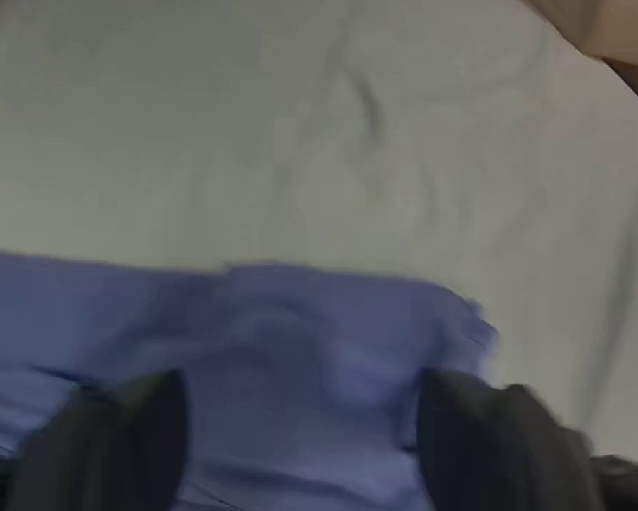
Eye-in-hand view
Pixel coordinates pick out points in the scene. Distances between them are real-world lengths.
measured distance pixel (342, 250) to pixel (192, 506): 8.1 inches.
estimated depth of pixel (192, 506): 7.9 inches.
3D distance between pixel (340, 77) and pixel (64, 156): 12.6 inches.
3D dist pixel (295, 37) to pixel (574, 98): 15.1 inches.
